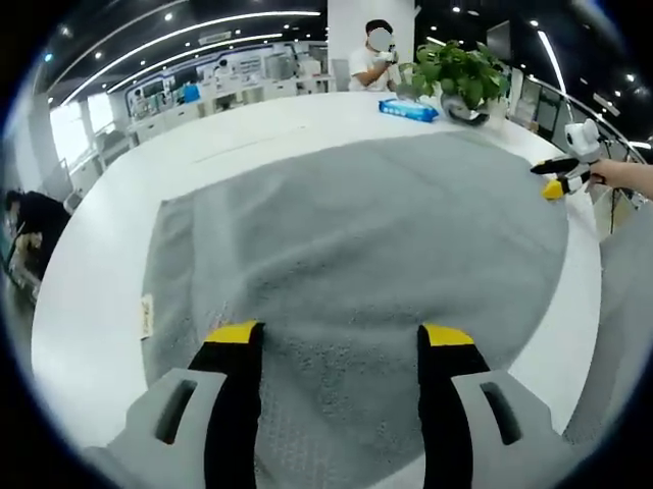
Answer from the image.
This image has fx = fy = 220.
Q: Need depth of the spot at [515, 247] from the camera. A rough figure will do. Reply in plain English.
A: Estimated at 0.17m.
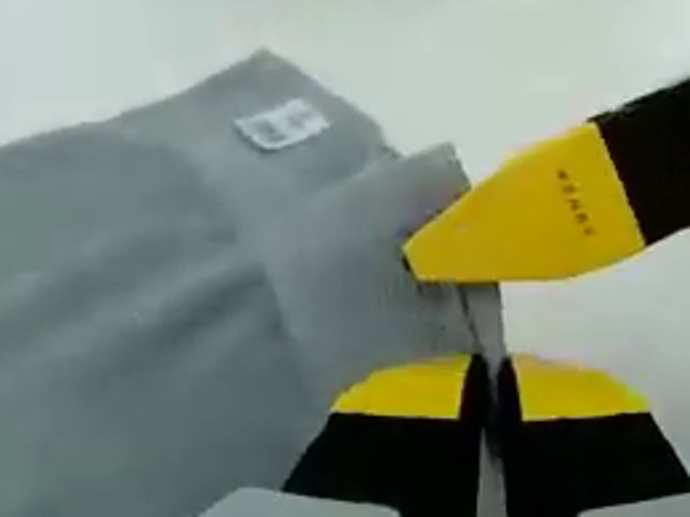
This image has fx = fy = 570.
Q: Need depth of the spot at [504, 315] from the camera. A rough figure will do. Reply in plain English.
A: Estimated at 0.24m.
